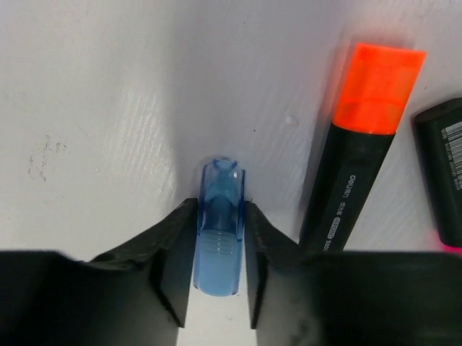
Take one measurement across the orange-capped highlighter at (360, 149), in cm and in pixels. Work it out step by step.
True size ≈ 2.6 cm
Endpoints: (327, 136), (383, 159)
Size in pixels = sqrt((383 - 327)^2 + (159 - 136)^2) = 61 px
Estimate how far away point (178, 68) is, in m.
0.119
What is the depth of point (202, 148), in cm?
13.5
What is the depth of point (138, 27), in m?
0.112
